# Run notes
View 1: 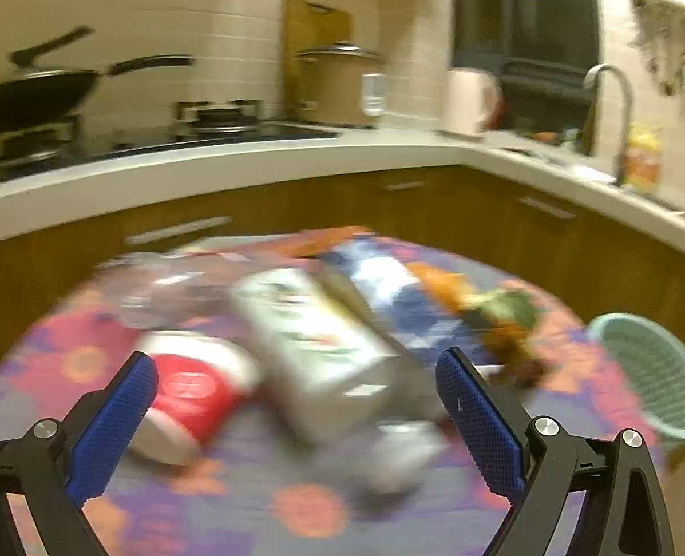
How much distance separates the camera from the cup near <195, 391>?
The distance from the camera to the cup near <195, 391> is 18.8 centimeters.
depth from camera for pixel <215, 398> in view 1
The picture puts pixel <215, 398> in view 1 at a depth of 19.4 centimeters.
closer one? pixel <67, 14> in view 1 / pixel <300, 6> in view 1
Between pixel <67, 14> in view 1 and pixel <300, 6> in view 1, the one closer to the camera is pixel <67, 14> in view 1.
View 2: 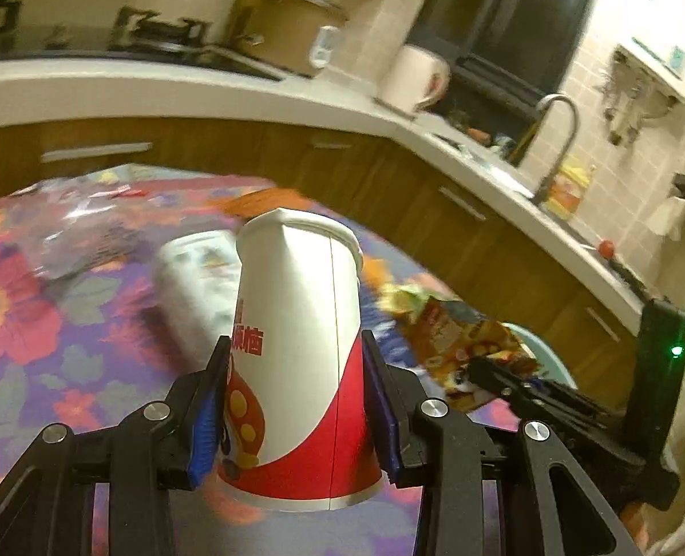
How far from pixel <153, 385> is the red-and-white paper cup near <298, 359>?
The actual distance between the red-and-white paper cup near <298, 359> and pixel <153, 385> is close to 15.8 centimeters.
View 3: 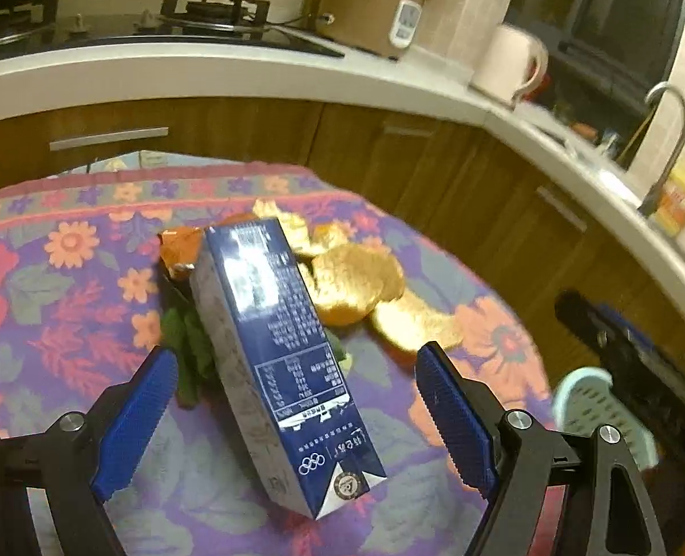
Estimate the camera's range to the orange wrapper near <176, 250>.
The picture puts the orange wrapper near <176, 250> at a depth of 20.8 centimeters.
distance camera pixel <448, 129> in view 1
From where the picture was taken, pixel <448, 129> in view 1 is about 105.8 centimeters away.
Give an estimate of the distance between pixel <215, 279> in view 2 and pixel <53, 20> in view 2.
The real-world distance between pixel <215, 279> in view 2 and pixel <53, 20> in view 2 is approximately 87.3 centimeters.
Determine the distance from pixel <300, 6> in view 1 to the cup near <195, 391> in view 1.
The vector from pixel <300, 6> in view 1 to the cup near <195, 391> in view 1 has a length of 124.5 centimeters.
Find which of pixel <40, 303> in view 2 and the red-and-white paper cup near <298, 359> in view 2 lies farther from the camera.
Between the red-and-white paper cup near <298, 359> in view 2 and pixel <40, 303> in view 2, the one that lies farther from the camera is pixel <40, 303> in view 2.
